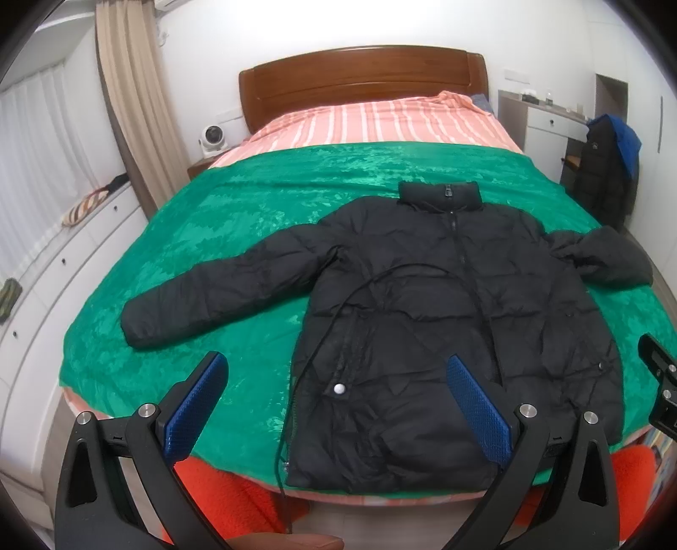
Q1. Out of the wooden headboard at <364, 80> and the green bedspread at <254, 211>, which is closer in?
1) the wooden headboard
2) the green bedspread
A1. 2

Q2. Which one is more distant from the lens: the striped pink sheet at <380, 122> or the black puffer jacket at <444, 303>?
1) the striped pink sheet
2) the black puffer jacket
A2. 1

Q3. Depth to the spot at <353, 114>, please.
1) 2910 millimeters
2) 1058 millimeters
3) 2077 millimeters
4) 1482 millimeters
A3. 4

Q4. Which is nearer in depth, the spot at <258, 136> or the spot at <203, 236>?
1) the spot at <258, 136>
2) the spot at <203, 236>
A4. 2

